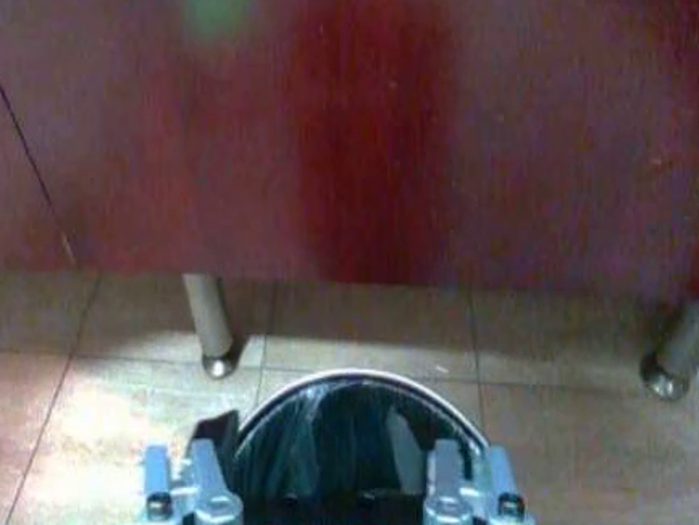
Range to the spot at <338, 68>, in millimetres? 432
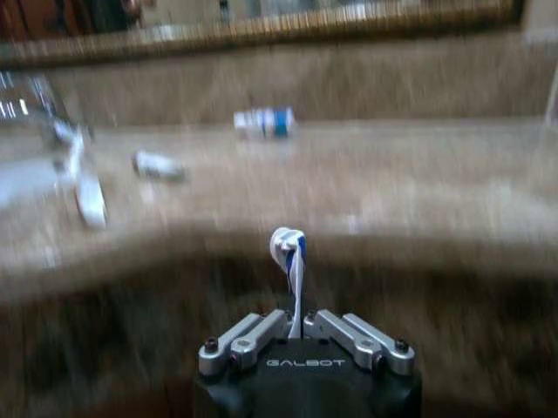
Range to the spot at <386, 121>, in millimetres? 632
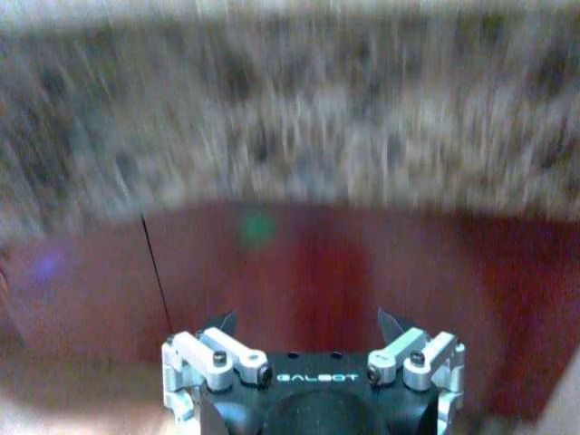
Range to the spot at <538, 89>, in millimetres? 323
